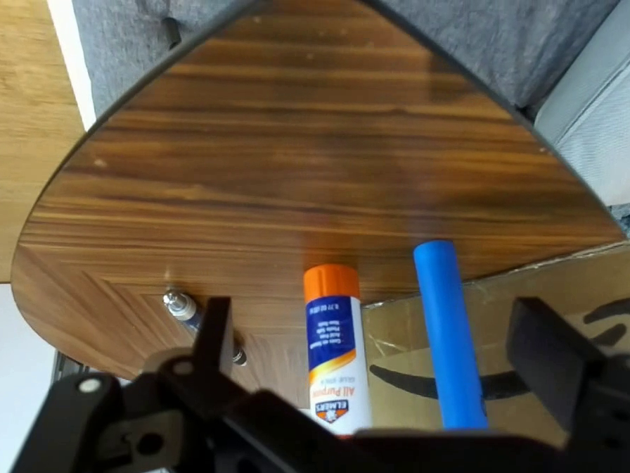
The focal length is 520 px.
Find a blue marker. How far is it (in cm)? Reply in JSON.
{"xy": [458, 386], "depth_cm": 20.8}
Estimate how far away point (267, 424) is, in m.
0.09
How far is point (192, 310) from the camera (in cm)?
27.8
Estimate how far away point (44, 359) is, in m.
2.45
